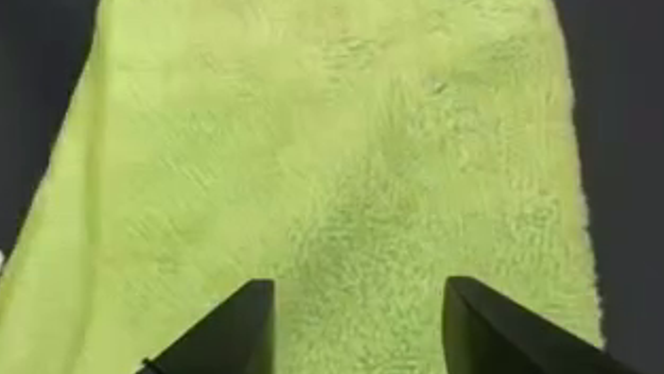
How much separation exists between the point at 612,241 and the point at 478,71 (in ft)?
0.200

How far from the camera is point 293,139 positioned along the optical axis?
0.198m

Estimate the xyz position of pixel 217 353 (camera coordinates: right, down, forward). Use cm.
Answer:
(-1.3, 1.9, 7.7)

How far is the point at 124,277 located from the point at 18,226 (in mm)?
41

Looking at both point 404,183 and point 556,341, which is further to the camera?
point 404,183

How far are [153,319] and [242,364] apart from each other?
0.110 m

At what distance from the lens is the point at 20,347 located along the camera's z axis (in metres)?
0.179

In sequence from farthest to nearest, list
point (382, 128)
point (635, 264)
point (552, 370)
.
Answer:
point (382, 128), point (635, 264), point (552, 370)

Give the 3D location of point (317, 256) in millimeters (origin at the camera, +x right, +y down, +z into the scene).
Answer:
(-4, 18, 180)

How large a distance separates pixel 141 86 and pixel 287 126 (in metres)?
0.051

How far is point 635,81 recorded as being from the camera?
0.194m

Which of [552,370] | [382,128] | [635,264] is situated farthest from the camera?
[382,128]

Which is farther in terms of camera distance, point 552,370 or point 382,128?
point 382,128

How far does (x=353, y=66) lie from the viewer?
20.8 centimetres

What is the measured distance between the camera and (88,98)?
0.219 metres

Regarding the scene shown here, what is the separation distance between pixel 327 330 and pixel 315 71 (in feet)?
0.263

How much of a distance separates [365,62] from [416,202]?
0.050m

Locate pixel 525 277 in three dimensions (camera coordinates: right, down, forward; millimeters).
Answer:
(47, 22, 170)

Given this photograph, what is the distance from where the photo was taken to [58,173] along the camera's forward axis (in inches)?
8.12

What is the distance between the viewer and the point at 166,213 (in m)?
0.192

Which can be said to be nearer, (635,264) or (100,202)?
(635,264)

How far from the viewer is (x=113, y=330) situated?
178 mm

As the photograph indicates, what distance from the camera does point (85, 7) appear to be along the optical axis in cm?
24.3
